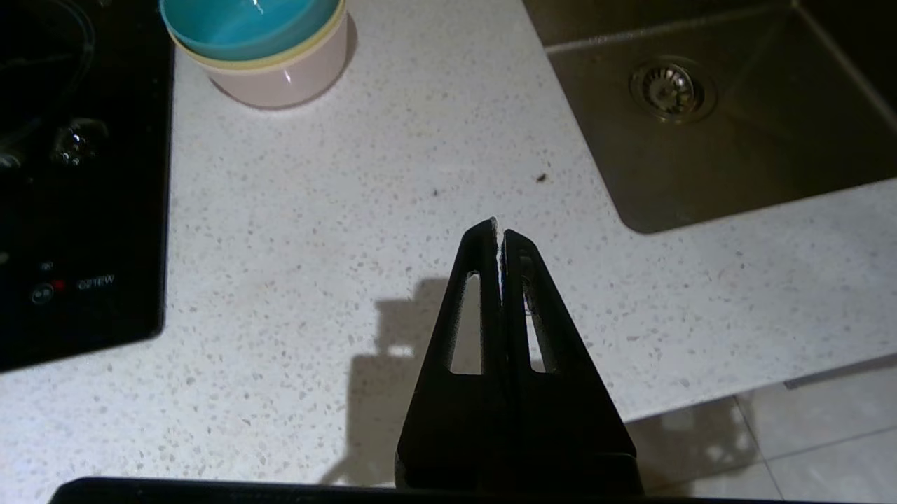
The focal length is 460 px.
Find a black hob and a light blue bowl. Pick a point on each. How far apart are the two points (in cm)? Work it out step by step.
Black hob: pixel (85, 47), depth ≈ 38.2 cm
Light blue bowl: pixel (232, 30), depth ≈ 35.4 cm
Gap across the image ≈ 13.9 cm
Depth gap = 38.2 − 35.4 = 2.8 cm
Straight-line distance = √(gap across the image² + depth gap²) = √(13.9² + 2.8²) = 14.2 cm
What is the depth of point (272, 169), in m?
0.331
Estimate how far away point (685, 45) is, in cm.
66.6
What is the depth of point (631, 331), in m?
0.268
